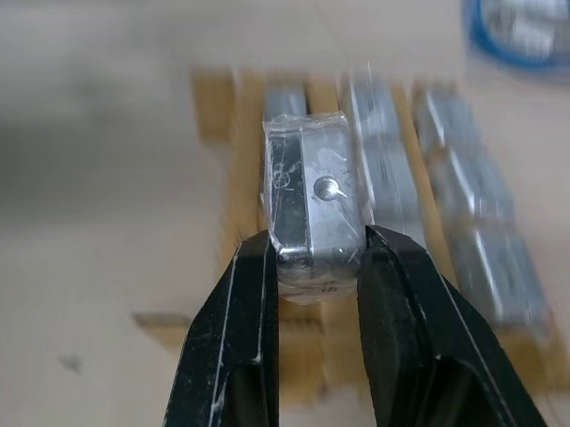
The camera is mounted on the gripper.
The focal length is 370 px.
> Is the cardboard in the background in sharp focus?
No, the cardboard in the background is blurry.
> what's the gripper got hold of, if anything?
A silver and black box-shaped item in clear plastic wrap
> Say how much deeper the cardboard divider tray at (232, 121) sits than pixel (309, 139). Roughly is fine.
About 0.13 m.
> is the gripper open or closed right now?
Partly open, closed around an item
